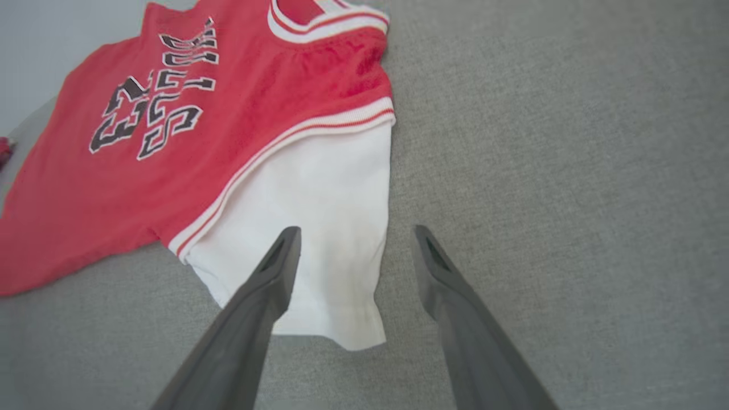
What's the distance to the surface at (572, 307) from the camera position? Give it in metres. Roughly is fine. Roughly 0.12 m from the viewpoint.
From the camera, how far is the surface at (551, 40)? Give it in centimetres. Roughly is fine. I'd say 15 cm.
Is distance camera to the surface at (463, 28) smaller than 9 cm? no
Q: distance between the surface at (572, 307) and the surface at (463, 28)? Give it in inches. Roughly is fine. It comes to 6 in.
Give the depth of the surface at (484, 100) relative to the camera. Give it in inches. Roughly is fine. The surface at (484, 100) sits about 6 in away.
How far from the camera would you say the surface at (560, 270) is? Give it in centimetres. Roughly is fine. Depth: 12 cm.
